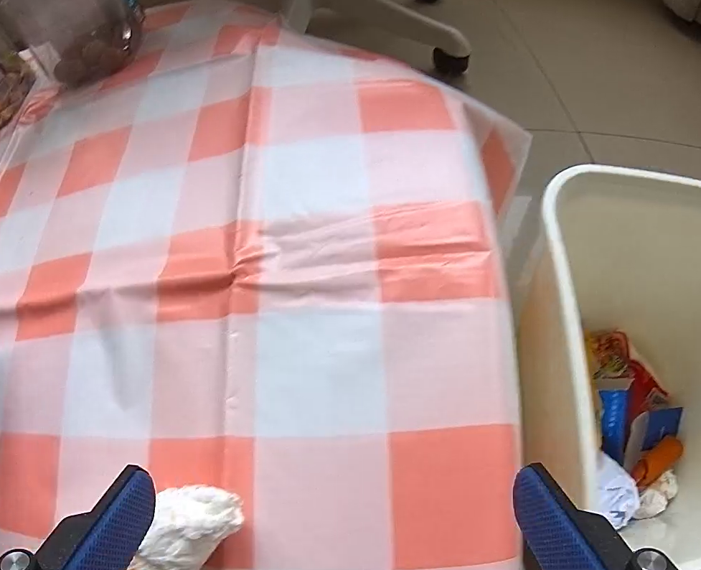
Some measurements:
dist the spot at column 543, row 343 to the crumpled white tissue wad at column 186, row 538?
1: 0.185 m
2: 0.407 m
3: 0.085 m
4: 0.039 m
1
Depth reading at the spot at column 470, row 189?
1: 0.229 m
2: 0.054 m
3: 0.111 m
1
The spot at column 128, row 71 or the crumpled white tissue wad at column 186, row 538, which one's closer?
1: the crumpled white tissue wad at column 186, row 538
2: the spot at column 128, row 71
1
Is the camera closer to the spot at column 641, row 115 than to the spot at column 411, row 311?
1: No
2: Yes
1
